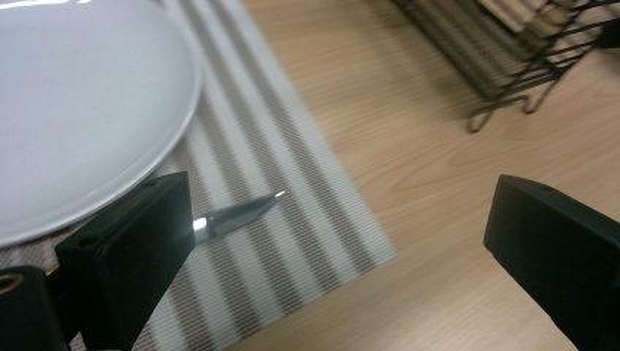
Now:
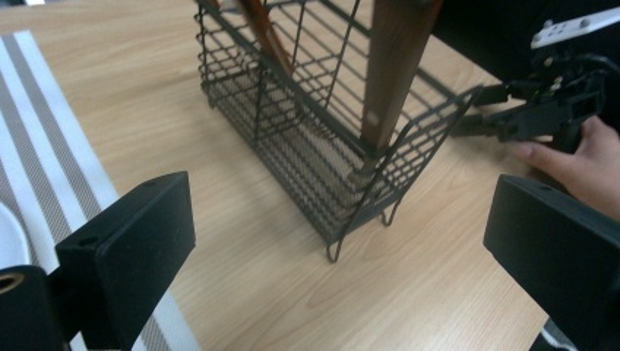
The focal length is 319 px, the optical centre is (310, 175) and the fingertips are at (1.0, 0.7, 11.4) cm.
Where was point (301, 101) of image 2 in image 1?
out of view
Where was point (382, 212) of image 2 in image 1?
[525, 98]
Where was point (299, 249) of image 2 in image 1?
[438, 115]
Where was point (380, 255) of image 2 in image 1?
[522, 138]
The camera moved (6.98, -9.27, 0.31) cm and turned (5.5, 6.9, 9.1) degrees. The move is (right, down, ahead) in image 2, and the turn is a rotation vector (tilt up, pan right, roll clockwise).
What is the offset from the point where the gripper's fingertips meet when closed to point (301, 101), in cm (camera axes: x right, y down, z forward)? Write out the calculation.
Same point in image 1: out of view, so can't triangulate
Depth ≈ 17.4 cm
Right of the camera = (x - centre x) × depth / focal length = (301 - 310) × 17.4 / 319 = -0.5 cm
Down from the camera = (y - centre y) × depth / focal length = (101 - 175) × 17.4 / 319 = -4.0 cm
Offset = (right, down, depth) - fingertips = (-0.5, -4.0, 17.4) - (1.0, 0.7, 11.4) = (-1.5, -4.7, 6.0) cm
Would closing now pinch that exact spot? no
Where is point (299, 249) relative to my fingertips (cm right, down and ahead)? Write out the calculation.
Same point in image 1: (438, 115)
Lens distortion: small
Corrected for the turn = (438, 115) rotated by (-5.5, -6.9, -9.1) degrees = (386, 132)
Disparity in y = 132 - 249 = -117 px
Pixels from centre = 132 - 175 = -43 px
Depth = (focal length × move down - pixels from centre × move ahead) / disparity = (319 × (-9.27) - (-43) × 0.31) / (-117) = (-2957.13 - (-13.33)) / (-117) = -2943.8 / (-117) = 25.2 cm
Right of the camera = (x - centre x) × depth / focal length = (299 - 310) × 25.2 / 319 = -0.9 cm
Down from the camera = (y - centre y) × depth / focal length = (249 - 175) × 25.2 / 319 = 5.8 cm
Offset = (right, down, depth) - fingertips = (-0.9, 5.8, 25.2) - (1.0, 0.7, 11.4) = (-1.9, 5.1, 13.8) cm
Would closing now pinch that exact spot? no
